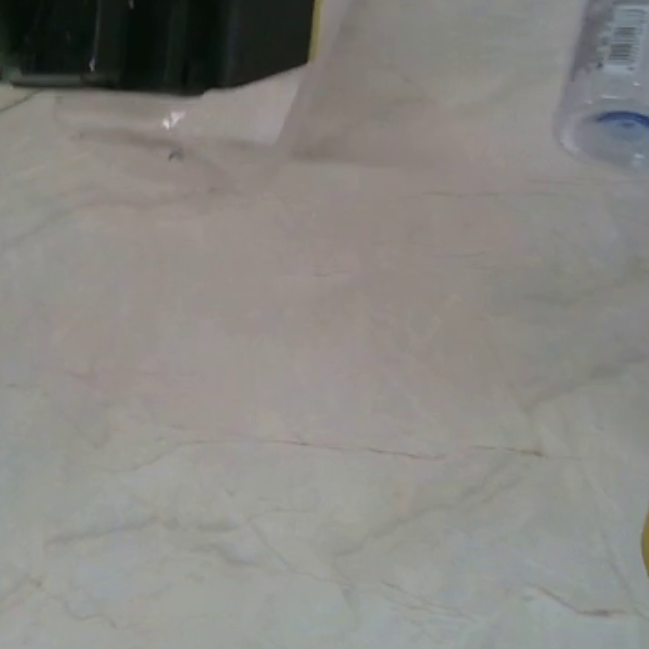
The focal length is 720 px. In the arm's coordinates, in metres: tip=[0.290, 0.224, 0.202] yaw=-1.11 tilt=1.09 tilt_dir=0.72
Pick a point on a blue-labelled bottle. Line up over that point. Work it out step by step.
Blue-labelled bottle: pixel (648, 13)
Where the gripper would land: (533, 631)
Error right in the image ≈ 0.092 m
Error up in the image ≈ 0.205 m
Image right, in the arm's axes = (cos(yaw), sin(yaw)) = (cos(-1.11), sin(-1.11)) = (0.445, -0.896)
Image up, in the arm's axes = (-sin(yaw), cos(yaw)) = (0.896, 0.445)
Move = error right × image right + error up × image up = 0.092 × (0.445, -0.896) + 0.205 × (0.896, 0.445) = (0.225, 0.009) m
New position = tip + move = (0.290, 0.224) + (0.225, 0.009) = (0.515, 0.233) m
Length of the move = √(0.225² + 0.009²) = 0.225 m
Lined up before the move (within 0.02 m)? 0.225 ≥ 0.02, so no
